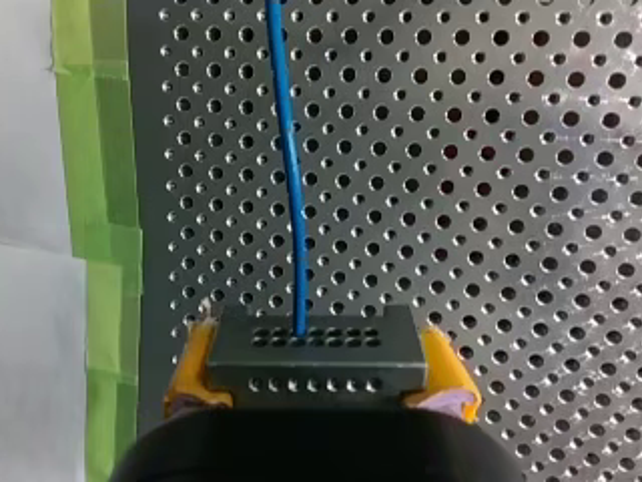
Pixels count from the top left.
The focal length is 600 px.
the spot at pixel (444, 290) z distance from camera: 36.4 cm
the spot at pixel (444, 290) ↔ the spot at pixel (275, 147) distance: 13.3 cm
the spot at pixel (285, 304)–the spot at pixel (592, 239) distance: 18.4 cm
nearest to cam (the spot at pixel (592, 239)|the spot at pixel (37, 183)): the spot at pixel (592, 239)
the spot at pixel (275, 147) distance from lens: 36.7 cm
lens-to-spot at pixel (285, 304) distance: 38.6 cm
